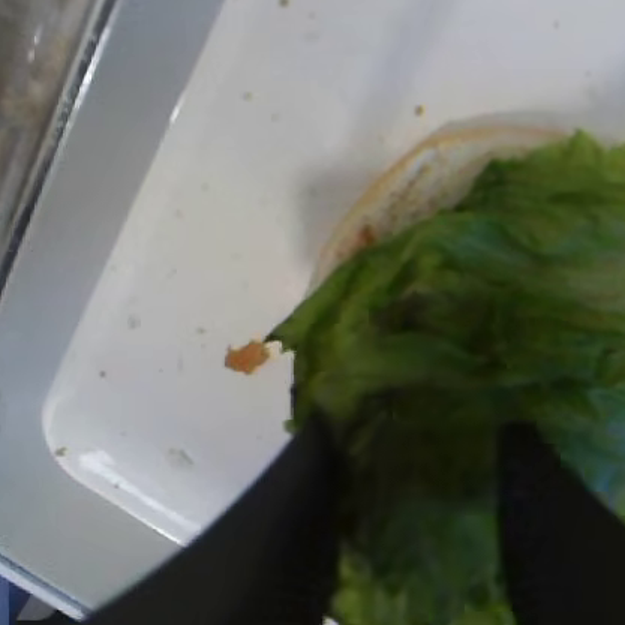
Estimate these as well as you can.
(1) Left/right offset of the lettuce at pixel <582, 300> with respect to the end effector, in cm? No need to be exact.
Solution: Estimate: 3 cm right.
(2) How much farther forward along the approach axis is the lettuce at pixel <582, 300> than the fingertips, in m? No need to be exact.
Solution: Around 0.02 m to go.
